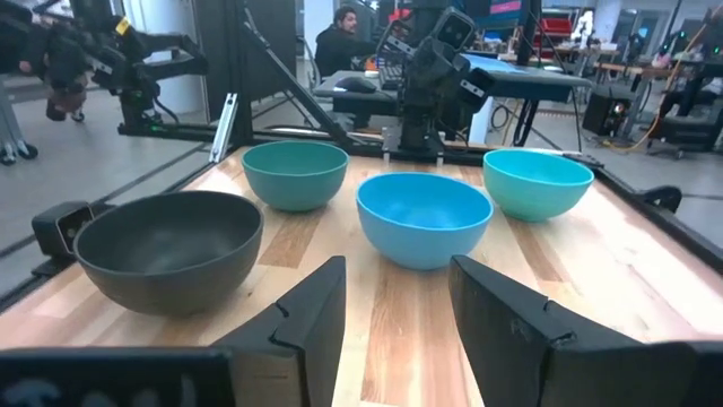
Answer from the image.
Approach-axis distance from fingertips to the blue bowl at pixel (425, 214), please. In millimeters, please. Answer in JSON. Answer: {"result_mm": 349}
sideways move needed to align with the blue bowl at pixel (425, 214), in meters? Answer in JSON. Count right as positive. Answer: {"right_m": 0.070}
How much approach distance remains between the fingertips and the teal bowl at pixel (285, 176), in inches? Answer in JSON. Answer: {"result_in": 13.3}
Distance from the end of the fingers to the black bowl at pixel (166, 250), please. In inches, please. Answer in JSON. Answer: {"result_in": 13.0}
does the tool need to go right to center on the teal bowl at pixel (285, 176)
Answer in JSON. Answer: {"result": false}
